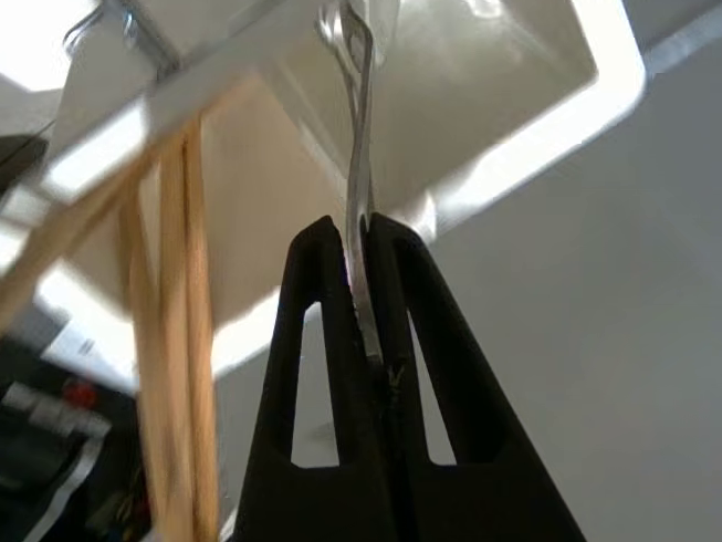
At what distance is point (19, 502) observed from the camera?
70.7 cm

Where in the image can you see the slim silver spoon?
(356, 115)

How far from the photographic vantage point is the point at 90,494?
76.2cm

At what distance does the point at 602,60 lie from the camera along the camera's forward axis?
18.7 cm

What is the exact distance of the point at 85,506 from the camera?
2.516 ft

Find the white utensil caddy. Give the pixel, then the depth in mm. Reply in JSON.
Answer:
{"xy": [586, 3], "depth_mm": 181}

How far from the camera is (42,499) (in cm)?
71.1

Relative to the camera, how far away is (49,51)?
675 millimetres
